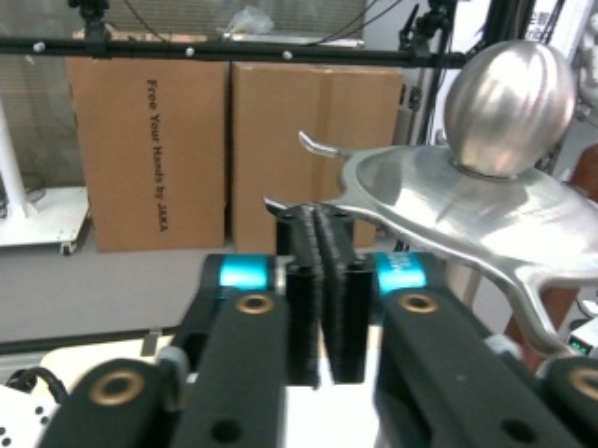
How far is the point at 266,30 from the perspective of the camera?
2064 mm

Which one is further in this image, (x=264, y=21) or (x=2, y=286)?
(x=264, y=21)

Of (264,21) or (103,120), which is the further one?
(264,21)

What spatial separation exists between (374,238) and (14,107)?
2.18 metres

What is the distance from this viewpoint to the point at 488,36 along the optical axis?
1135 millimetres

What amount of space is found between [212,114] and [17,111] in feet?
4.42

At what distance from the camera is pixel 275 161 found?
1821 mm

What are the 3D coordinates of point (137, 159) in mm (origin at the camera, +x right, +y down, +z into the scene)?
(-717, -286, 1748)

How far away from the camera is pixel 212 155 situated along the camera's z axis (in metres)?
1.83

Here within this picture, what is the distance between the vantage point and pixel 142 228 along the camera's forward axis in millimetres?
1897

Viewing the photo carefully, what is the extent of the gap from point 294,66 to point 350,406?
1.48 meters

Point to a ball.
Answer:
(509, 92)

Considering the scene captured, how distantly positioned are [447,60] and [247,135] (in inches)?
33.78

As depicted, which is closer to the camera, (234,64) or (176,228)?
(234,64)

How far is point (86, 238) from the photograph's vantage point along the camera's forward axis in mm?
2014

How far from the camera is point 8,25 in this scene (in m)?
2.01

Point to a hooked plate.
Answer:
(453, 204)

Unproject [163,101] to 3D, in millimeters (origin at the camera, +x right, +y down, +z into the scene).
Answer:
(-572, -516, 1670)

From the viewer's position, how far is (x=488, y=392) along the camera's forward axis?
5.1cm
